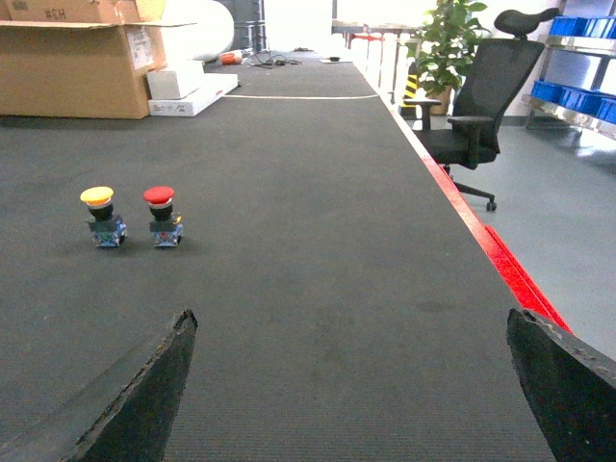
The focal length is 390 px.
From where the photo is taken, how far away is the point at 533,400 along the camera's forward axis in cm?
9.4

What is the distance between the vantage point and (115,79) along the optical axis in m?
1.055

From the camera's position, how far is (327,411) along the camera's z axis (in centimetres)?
31.9

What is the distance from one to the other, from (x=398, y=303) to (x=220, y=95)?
47.13 inches

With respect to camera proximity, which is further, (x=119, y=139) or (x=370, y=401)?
(x=119, y=139)

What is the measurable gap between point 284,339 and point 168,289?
0.522ft

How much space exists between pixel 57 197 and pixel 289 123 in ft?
2.040

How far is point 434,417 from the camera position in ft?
1.036

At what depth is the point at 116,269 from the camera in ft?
1.574

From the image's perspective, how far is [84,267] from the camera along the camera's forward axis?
0.485 metres

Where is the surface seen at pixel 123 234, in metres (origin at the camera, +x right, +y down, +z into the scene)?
(-0.267, -0.008, 0.536)

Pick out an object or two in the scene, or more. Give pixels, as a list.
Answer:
- black office chair (481,106)
- green plant (447,38)

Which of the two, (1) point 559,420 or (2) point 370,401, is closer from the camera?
(1) point 559,420

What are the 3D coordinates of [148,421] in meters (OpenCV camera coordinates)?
(-0.033, 0.036, 0.077)

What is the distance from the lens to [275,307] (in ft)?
1.395

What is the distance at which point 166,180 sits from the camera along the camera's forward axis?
0.741 metres

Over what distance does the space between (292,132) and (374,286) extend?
675mm

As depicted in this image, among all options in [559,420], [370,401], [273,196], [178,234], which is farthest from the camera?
[273,196]
